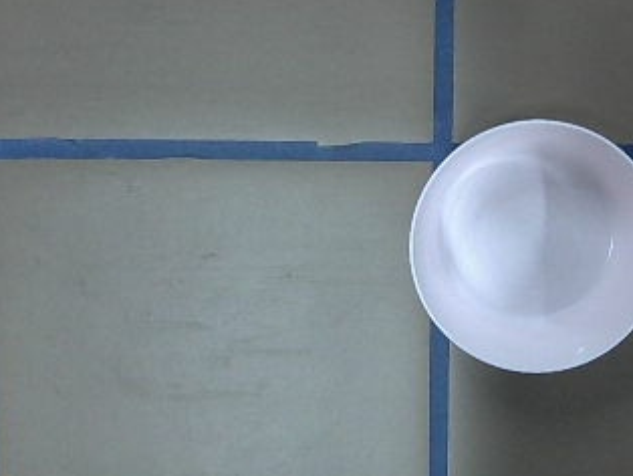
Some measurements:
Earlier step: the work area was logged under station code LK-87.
Query: Is the pale pink bowl near (537, 245) in excess of 20 centimeters from the lens? Write 1 for yes and 0 for no.
Result: 1
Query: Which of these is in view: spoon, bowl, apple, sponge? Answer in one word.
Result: Bowl
Query: Give me the range from the camera to the surface at (593, 275).
Result: 45.9 centimeters
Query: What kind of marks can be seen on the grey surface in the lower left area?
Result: faint dark smudges
Query: Tell me how far into the scene the surface at (250, 21) sits, measured from the camera.
Result: 47.3 centimeters
Query: How far is the surface at (581, 200) from where the picture was taken?
Result: 45.5 centimeters
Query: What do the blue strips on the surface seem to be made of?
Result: adhesive tape
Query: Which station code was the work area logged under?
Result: LK-87
